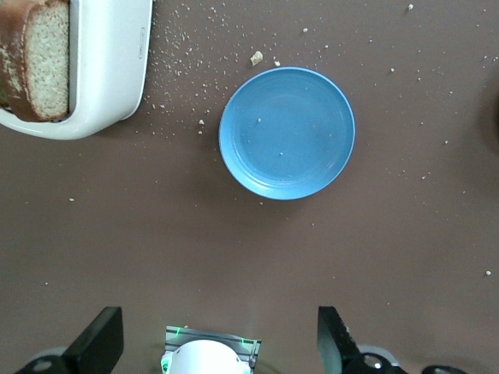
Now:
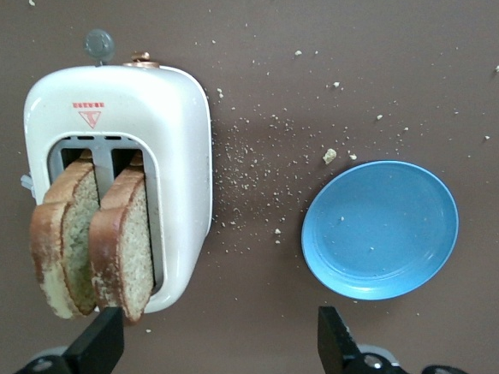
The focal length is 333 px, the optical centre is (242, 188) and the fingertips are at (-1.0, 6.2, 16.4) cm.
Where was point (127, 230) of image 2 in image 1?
[39, 26]
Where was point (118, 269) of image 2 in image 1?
[23, 47]
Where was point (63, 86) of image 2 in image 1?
out of view
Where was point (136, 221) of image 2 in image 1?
[53, 31]
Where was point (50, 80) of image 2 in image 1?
out of view
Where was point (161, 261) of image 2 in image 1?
[75, 87]
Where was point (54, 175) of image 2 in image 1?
out of view
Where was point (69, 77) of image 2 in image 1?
out of view
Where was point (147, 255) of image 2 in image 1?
[63, 77]
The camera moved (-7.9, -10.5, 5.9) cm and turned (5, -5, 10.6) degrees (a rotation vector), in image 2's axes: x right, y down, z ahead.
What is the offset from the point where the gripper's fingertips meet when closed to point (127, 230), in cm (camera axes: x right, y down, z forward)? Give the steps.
Match in image 1: (39, 26)
Lens distortion: small
Corrected for the turn = (39, 26) rotated by (-5, 5, -10.6) degrees = (61, 101)
Parallax in y = 101 - 230 = -129 px
Pixels from centre = 101 - 188 = -87 px
Depth = (focal length * move down - pixels from centre * move ahead) / parallax = (333 * (-10.5) - (-87) * 5.9) / (-129) = (-3496.5 - (-513.3)) / (-129) = -2983.2 / (-129) = 23.1 cm
Right of the camera = (x - centre x) * depth / focal length = (127 - 242) * 23.1 / 333 = -8.0 cm
Down from the camera = (y - centre y) * depth / focal length = (230 - 188) * 23.1 / 333 = 2.9 cm
Offset = (right, down, depth) - fingertips = (-8.0, 2.9, 23.1) - (-1.0, 6.2, 16.4) = (-7.0, -3.3, 6.7) cm
Between the fingers? no
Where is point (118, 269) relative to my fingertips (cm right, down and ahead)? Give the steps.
Match in image 1: (23, 47)
Lens distortion: small
Corrected for the turn = (23, 47) rotated by (-5, 5, -10.6) degrees = (50, 123)
Parallax in y = 123 - 269 = -146 px
Pixels from centre = 123 - 188 = -65 px
Depth = (focal length * move down - pixels from centre * move ahead) / parallax = (333 * (-10.5) - (-65) * 5.9) / (-146) = (-3496.5 - (-383.5)) / (-146) = -3113 / (-146) = 21.3 cm
Right of the camera = (x - centre x) * depth / focal length = (118 - 242) * 21.3 / 333 = -7.9 cm
Down from the camera = (y - centre y) * depth / focal length = (269 - 188) * 21.3 / 333 = 5.2 cm
Offset = (right, down, depth) - fingertips = (-7.9, 5.2, 21.3) - (-1.0, 6.2, 16.4) = (-6.9, -1.0, 4.9) cm
Between the fingers? no
